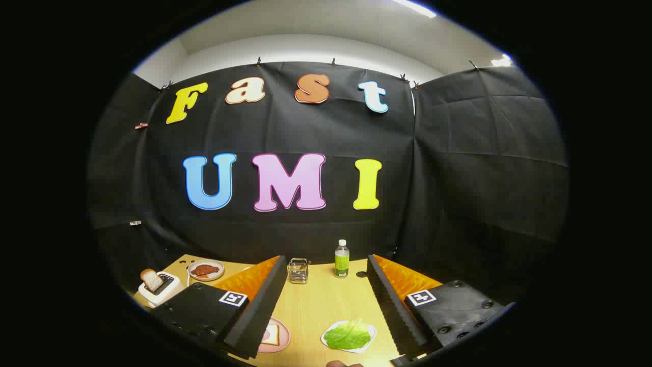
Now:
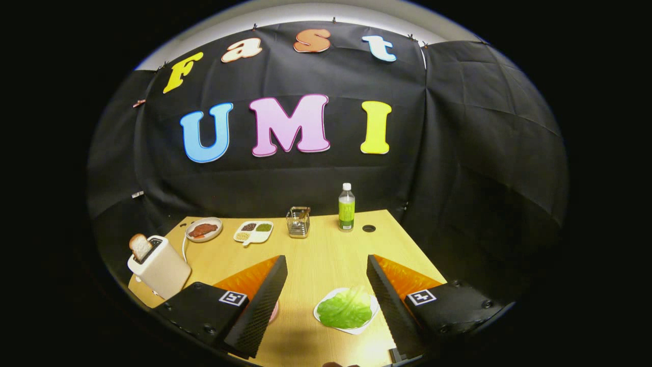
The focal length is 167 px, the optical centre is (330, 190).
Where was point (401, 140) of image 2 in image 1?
[389, 193]
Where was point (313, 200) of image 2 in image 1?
[309, 250]
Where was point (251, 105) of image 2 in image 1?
[254, 160]
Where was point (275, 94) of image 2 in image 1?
[276, 150]
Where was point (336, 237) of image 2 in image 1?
[333, 282]
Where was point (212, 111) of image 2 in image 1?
[215, 159]
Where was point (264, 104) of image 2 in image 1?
[266, 160]
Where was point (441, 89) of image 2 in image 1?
[428, 138]
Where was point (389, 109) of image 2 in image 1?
[379, 165]
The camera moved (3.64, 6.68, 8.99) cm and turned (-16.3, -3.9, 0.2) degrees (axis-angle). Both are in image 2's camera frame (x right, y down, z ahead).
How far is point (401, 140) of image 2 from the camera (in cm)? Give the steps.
Match in image 1: (389, 193)
Lens distortion: too large to triangulate
Depth ≈ 83.0 cm
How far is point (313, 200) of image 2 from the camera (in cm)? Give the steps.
Match in image 1: (309, 250)
Lens distortion: too large to triangulate
Depth ≈ 86.1 cm
